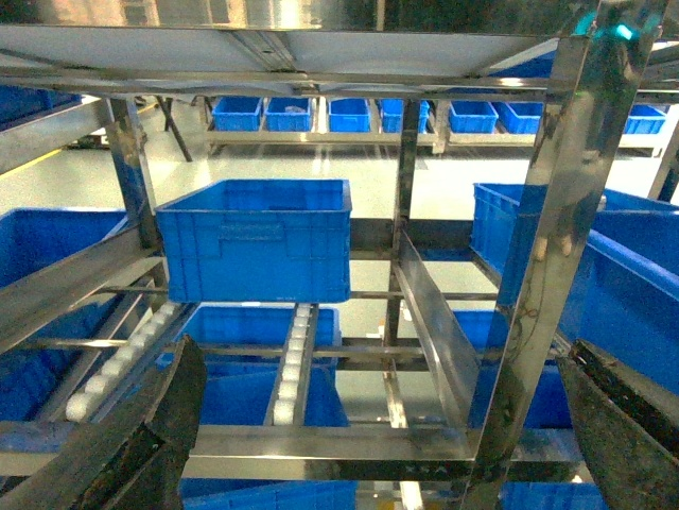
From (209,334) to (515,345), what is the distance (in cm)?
111.1

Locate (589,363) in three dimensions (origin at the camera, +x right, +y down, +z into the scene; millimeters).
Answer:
(51, 21, 89)

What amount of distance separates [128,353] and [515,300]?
0.520 meters

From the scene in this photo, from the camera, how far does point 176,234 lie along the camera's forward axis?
69.5 centimetres

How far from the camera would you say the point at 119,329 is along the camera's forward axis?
3.307 ft

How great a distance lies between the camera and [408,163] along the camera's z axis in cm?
101.0

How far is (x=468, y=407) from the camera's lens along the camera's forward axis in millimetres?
488

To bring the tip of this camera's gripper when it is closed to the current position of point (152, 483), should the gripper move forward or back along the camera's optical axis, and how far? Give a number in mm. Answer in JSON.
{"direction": "back", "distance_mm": 21}

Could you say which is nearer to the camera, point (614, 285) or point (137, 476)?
point (137, 476)

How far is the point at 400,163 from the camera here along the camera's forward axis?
1.013 m

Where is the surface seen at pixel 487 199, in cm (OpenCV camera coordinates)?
(32.5, -15.3, 99.4)

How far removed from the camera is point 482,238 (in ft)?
3.390

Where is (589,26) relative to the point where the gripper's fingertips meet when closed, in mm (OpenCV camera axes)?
(125, -155, 135)

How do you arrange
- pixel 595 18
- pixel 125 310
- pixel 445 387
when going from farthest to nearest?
pixel 125 310 > pixel 445 387 > pixel 595 18

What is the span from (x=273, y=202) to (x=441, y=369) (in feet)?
2.191

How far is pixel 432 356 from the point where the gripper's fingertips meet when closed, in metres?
0.583

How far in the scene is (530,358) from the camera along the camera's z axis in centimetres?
35.3

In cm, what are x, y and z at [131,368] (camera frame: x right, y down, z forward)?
(-29.4, 14.1, 58.1)

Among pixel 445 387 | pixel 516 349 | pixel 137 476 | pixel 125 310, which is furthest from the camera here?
pixel 125 310

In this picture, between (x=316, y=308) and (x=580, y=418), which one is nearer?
(x=580, y=418)

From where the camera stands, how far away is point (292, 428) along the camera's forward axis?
468mm

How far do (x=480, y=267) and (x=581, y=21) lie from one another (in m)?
0.856

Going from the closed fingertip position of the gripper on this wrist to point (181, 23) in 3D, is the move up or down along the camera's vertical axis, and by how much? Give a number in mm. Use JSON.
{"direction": "up", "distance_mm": 158}

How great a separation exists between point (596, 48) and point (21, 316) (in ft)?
2.757

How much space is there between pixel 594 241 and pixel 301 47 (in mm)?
422

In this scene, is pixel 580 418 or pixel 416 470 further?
pixel 416 470

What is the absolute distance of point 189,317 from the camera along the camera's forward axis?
2.562ft
